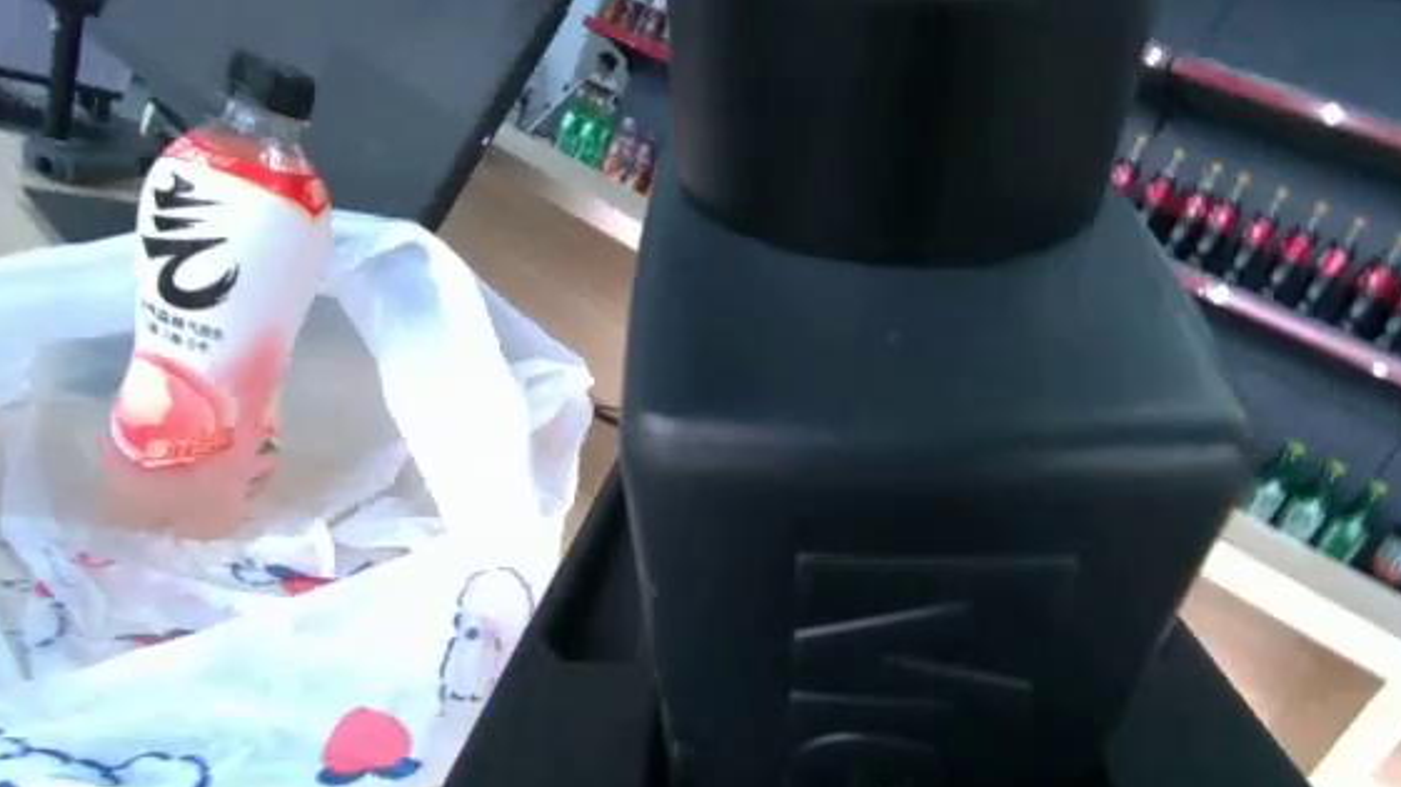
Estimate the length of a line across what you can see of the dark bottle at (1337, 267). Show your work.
True size ≈ 23.6 cm
Endpoints: (1317, 318), (1357, 218)
Size in the image = √((1357 − 1317)² + (318 − 218)²) = 108 px
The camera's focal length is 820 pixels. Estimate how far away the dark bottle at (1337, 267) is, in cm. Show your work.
Distance = focal length × true size / size in the image = 820 × 23.6 / 108 = 179.2 cm
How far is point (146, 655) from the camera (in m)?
0.277
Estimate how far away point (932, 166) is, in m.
0.049
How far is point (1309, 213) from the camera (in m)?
1.743
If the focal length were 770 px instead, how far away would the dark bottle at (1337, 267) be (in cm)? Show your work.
Distance = focal length × true size / size in the image = 770 × 23.6 / 108 = 168.3 cm
